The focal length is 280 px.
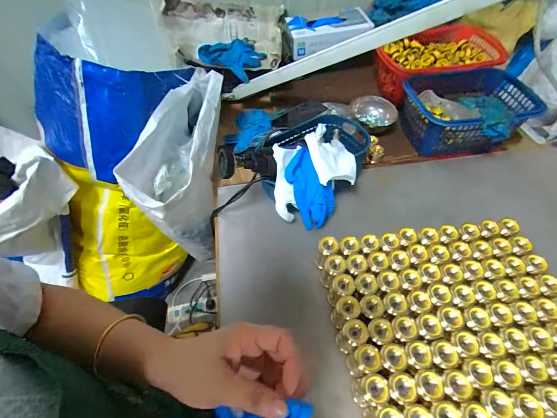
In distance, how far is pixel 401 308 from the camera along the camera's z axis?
1.224 feet

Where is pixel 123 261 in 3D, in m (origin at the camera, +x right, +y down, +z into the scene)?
(-0.474, 0.159, 0.840)

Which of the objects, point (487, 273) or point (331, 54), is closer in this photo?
point (487, 273)

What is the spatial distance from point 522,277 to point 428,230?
13.4cm

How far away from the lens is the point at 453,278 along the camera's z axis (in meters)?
0.399

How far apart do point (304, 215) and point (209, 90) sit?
1.093 ft

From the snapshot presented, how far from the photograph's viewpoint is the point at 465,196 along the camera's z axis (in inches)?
21.60

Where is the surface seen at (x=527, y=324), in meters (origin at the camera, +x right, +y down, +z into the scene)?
(0.326, 0.152, 0.360)

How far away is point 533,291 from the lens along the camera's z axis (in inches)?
15.11

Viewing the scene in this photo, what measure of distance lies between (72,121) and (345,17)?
69.4 cm

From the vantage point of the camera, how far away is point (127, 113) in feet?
1.899

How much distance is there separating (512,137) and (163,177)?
0.794 meters

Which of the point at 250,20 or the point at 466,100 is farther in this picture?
the point at 250,20

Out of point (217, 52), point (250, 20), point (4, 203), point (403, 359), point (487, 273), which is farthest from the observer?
point (250, 20)

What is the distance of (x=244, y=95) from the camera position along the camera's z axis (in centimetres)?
74.9

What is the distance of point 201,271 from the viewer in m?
1.081

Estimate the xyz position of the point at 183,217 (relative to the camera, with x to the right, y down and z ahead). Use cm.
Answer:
(-18.3, 1.6, 53.0)

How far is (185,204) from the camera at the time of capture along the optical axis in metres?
0.490

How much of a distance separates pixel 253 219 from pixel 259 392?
1.194ft

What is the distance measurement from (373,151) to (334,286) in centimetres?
33.5

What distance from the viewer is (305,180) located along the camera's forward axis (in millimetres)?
468

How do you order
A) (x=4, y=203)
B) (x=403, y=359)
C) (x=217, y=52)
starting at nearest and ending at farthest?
(x=403, y=359) < (x=4, y=203) < (x=217, y=52)
